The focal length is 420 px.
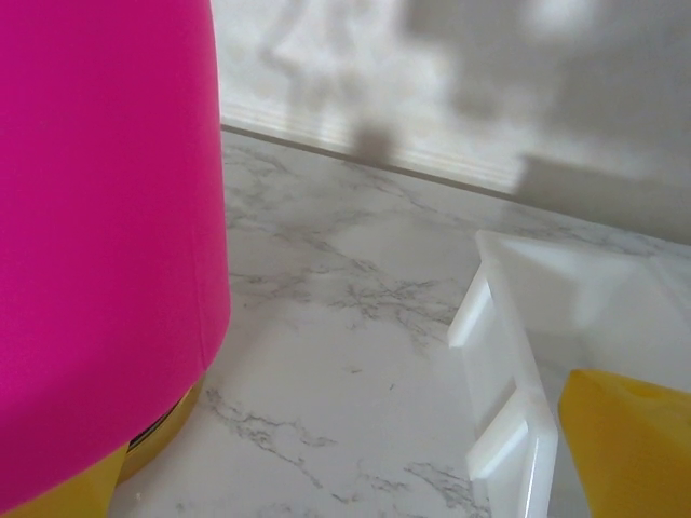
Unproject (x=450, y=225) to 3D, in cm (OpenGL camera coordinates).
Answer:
(10.6, 3.2, -42.2)

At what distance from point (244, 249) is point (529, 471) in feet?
0.832

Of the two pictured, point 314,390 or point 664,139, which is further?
point 664,139

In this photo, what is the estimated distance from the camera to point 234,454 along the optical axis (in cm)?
22.3

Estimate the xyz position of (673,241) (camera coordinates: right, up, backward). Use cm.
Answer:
(38.3, 1.9, -48.6)

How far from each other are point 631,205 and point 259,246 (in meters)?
0.413

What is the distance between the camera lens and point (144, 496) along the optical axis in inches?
7.96

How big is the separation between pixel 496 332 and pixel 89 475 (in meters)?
0.211

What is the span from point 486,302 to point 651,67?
12.28 inches

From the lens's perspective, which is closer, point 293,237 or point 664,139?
point 293,237

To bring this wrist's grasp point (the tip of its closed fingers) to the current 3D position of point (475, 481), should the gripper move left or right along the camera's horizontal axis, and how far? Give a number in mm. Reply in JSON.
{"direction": "right", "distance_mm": 72}

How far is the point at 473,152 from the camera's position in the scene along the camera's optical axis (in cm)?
47.5

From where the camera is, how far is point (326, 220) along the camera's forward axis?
397 millimetres

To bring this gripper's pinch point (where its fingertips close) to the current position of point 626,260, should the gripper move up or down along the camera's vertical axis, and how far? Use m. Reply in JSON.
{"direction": "up", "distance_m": 0.027}

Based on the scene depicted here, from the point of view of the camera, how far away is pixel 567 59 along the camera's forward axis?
1.300ft

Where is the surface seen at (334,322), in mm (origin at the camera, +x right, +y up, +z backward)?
(-7, -47, -305)

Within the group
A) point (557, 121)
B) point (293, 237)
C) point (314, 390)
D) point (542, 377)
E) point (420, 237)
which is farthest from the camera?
point (557, 121)

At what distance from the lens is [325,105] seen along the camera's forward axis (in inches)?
18.81

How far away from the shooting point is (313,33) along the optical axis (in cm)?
43.3

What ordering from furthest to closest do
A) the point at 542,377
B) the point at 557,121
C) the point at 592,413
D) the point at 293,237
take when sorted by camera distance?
1. the point at 557,121
2. the point at 293,237
3. the point at 542,377
4. the point at 592,413

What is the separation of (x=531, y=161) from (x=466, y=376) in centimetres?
28.8

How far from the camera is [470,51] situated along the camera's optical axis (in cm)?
41.0

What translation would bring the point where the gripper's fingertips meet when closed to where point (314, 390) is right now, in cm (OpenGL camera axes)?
(-1.9, -5.2, -16.5)

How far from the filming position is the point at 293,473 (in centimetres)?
22.1

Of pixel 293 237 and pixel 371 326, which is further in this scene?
pixel 293 237

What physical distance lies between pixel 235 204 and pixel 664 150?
434mm

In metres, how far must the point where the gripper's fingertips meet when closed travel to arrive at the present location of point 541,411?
0.125
